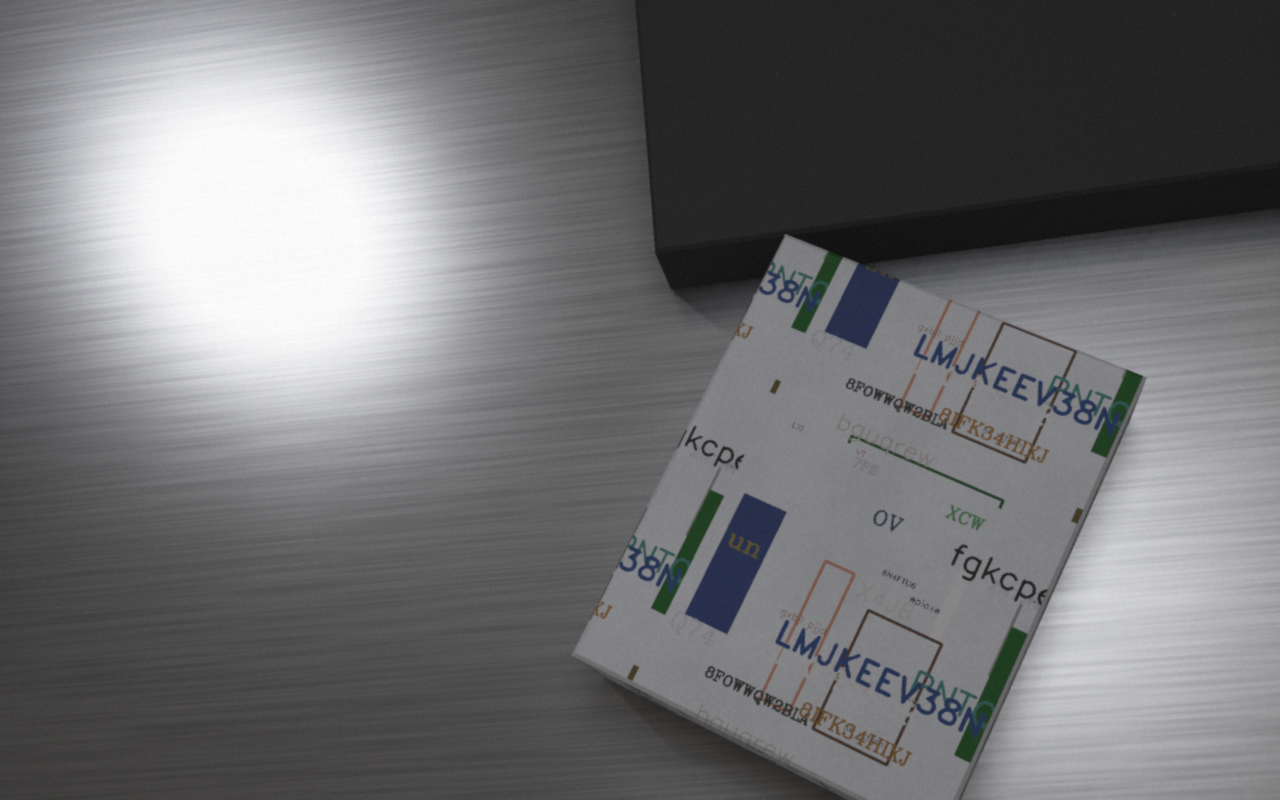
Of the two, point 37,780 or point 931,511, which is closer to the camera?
point 931,511

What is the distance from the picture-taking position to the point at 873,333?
0.31 m

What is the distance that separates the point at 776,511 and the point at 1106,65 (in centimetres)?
11.8

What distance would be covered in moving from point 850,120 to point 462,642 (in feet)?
0.46

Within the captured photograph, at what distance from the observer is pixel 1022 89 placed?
332 mm

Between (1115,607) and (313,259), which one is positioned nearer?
(1115,607)

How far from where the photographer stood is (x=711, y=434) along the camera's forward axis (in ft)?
1.03

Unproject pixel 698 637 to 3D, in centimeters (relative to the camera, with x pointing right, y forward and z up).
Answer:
(1.1, 30.2, -4.5)

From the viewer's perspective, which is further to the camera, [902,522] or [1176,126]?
[1176,126]

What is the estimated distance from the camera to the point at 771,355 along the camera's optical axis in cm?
31.7

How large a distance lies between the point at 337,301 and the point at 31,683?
11.0 centimetres

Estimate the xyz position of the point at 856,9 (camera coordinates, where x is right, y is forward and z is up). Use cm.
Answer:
(4.7, 34.5, 8.5)

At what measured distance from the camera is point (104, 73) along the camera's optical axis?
0.40m

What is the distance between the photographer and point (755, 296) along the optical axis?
321mm

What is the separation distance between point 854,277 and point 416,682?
0.417 feet

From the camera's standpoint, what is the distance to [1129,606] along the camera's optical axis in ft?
1.05

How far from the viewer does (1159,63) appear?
1.077ft
